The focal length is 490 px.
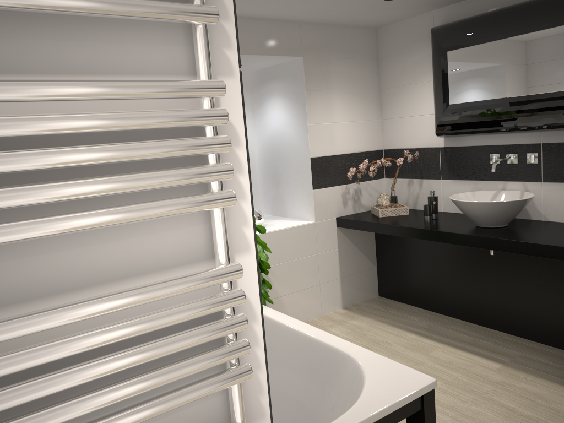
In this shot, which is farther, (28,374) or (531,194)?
(531,194)

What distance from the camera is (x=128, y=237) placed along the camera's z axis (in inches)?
23.5

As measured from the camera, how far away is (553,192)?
135 inches

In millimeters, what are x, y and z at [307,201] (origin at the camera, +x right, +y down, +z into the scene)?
(220, 56, 4287)

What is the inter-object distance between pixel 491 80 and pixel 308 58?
146 cm

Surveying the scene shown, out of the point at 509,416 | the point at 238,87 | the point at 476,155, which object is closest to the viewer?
the point at 238,87

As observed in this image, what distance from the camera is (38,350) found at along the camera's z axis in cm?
50

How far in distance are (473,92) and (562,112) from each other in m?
0.64

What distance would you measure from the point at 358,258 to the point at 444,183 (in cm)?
104

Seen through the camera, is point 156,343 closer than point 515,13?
Yes

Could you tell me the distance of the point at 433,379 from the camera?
1.77 m

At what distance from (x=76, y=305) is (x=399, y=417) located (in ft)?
4.82

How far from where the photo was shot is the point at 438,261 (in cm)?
409

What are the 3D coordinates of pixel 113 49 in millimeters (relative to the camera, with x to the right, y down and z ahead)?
(-199, -173, 577)

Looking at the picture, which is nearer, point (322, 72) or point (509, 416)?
point (509, 416)

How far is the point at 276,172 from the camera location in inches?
182

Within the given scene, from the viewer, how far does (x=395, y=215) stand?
4.22 m

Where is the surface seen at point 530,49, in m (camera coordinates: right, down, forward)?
(1.61, -0.95, 3.17)

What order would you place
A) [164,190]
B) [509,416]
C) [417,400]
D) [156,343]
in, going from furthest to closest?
[509,416] → [417,400] → [164,190] → [156,343]

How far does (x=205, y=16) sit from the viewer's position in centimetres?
59

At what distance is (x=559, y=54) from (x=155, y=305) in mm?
3220

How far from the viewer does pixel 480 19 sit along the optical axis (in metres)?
3.49

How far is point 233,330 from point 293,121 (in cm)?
376
